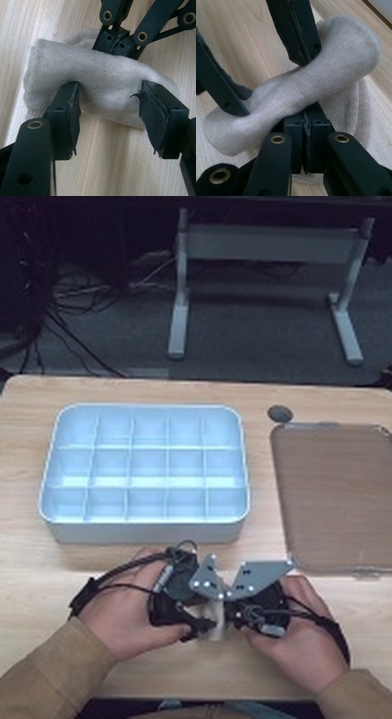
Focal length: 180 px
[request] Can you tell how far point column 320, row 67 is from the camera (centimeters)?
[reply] 7.4 centimetres
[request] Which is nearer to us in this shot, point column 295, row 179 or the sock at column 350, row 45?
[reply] the sock at column 350, row 45
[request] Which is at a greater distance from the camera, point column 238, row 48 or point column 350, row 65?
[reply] point column 238, row 48
